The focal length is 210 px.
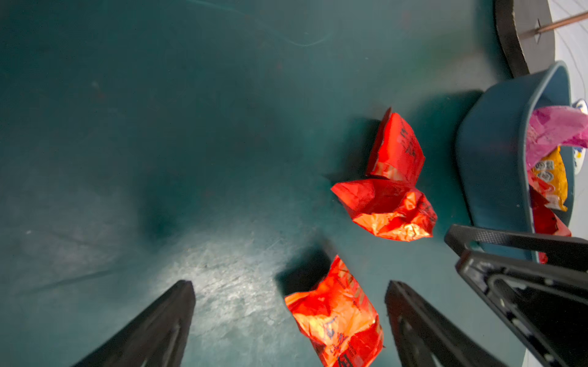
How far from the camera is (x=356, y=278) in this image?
197 millimetres

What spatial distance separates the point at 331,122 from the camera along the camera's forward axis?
17.0cm

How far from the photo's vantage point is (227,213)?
13.7cm

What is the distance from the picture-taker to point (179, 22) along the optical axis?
116 mm

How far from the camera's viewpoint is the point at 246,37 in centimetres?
13.3

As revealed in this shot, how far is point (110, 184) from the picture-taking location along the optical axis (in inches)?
4.25

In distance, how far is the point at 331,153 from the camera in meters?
0.172

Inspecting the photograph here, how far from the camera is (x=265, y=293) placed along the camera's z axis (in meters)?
0.154

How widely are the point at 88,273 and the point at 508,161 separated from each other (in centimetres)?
34.6

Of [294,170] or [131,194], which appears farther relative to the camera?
[294,170]

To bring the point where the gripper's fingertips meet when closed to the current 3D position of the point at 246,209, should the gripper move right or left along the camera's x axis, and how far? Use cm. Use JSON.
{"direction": "left", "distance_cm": 3.1}

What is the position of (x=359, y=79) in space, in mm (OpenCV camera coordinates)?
(59, -82, 179)

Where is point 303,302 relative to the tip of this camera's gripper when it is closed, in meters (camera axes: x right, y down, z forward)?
(0.008, 0.035, 0.057)

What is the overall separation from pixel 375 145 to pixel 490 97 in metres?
0.186

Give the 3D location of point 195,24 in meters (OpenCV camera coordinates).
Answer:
(-0.056, -0.085, 0.120)

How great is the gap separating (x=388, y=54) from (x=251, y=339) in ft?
0.839

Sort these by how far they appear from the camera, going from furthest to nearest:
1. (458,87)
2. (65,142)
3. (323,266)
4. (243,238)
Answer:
(458,87) > (323,266) > (243,238) > (65,142)

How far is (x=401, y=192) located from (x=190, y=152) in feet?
0.482

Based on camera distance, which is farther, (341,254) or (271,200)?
(341,254)

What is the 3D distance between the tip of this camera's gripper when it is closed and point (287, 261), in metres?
0.066

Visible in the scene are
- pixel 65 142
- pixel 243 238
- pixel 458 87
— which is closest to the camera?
pixel 65 142

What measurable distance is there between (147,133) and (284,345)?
0.573 ft

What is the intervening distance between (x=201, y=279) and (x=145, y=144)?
8.4 centimetres

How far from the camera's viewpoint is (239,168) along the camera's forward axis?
0.138m

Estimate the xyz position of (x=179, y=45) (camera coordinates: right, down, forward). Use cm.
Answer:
(-6.4, -7.2, 11.7)

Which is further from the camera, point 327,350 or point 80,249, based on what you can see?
point 327,350

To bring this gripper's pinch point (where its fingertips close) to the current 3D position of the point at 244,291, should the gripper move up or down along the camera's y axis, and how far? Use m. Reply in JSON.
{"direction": "down", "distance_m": 0.024}
